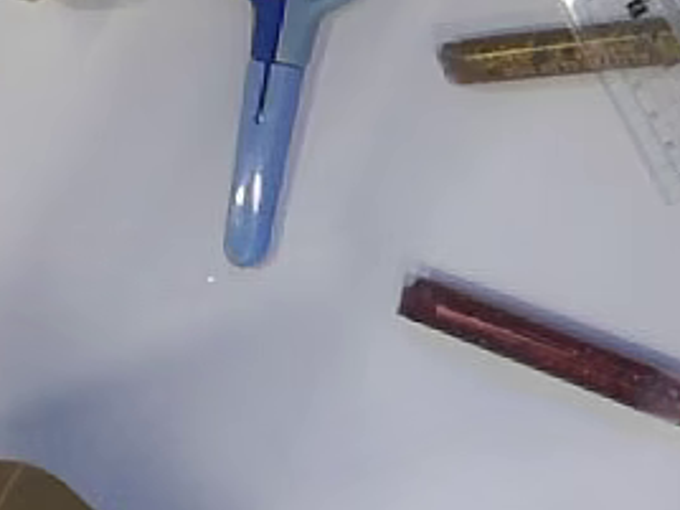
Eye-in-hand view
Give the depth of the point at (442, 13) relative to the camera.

15.9 in.

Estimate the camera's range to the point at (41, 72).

19.1 in.

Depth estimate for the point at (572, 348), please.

14.3 in.

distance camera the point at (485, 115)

15.5 in.

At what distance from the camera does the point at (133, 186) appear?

18.2 in.

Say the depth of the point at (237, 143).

17.3 in.

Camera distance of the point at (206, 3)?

17.7 in.

